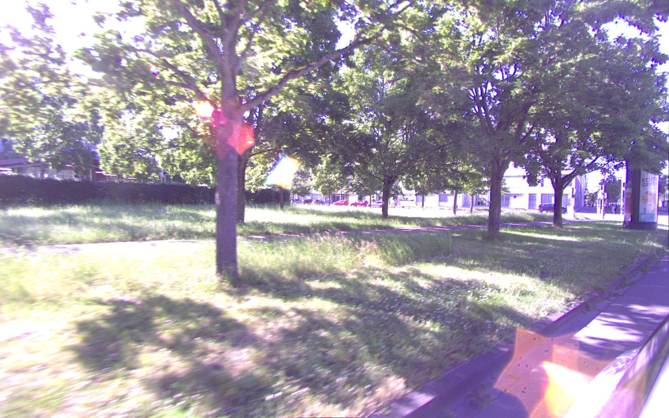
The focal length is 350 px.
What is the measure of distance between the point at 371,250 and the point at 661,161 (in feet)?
63.0

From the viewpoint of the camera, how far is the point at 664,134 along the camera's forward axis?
16.1 metres

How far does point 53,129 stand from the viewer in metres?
26.5

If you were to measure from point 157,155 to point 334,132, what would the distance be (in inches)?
302

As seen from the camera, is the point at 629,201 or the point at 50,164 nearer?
the point at 629,201

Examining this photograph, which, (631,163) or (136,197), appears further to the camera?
(136,197)

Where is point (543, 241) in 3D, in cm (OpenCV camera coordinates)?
(699, 115, 1132)

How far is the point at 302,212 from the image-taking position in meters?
25.9

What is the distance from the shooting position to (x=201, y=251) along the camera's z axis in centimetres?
667

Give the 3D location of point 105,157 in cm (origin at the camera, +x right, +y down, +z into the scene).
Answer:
(-875, -177, 1347)

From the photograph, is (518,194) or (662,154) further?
(518,194)

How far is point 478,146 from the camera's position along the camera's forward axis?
902 cm

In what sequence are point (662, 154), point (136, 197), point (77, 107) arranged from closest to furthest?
1. point (77, 107)
2. point (662, 154)
3. point (136, 197)

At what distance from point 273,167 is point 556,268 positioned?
2175cm

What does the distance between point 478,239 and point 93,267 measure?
10.9 meters

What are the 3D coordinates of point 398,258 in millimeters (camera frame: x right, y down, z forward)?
(1423, 1078, 7249)

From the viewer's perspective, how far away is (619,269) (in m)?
7.07

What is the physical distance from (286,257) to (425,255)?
3.30 metres

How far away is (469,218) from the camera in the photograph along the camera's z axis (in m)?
22.3

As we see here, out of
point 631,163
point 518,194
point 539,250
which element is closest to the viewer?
point 539,250

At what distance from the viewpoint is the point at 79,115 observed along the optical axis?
7.49 metres

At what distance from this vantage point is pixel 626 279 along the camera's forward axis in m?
6.91

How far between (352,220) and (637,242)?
12.0m
